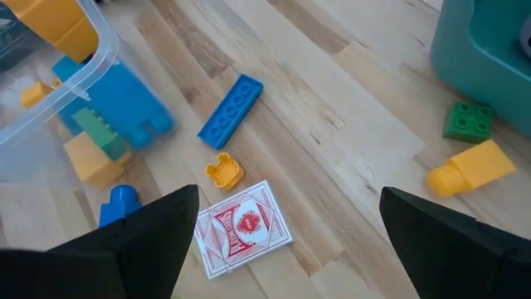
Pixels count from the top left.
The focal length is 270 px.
Is it untrue that the yellow block at x=482, y=164 is not right of the blue block at x=214, y=134?
yes

If the aim is to nudge the yellow block at x=482, y=164 so it ends up nearer the blue block at x=214, y=134, should the gripper contact the yellow block at x=482, y=164 on its left or right side from the camera's perspective?
right

